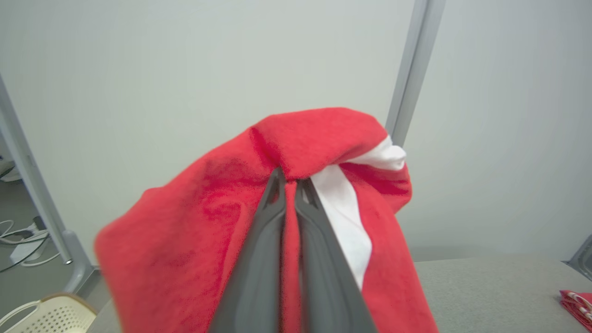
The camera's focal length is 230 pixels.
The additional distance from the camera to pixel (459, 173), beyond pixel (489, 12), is 0.189 metres.
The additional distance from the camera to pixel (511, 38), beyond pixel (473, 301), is 0.117 metres.
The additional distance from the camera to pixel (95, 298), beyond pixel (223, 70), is 0.183 metres.
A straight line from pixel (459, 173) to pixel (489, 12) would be 0.446 metres long.
